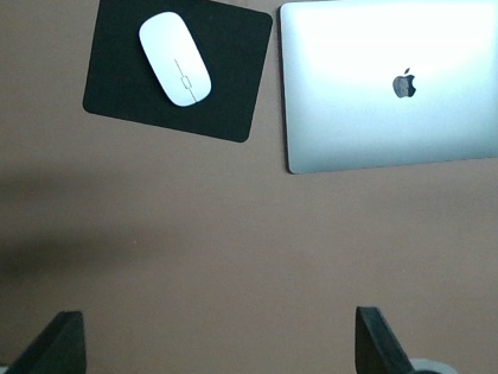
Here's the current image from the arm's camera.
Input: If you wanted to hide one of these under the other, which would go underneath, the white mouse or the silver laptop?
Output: The white mouse.
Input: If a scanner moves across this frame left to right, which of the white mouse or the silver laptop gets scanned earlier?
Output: The white mouse.
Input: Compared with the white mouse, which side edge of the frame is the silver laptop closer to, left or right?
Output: Right.
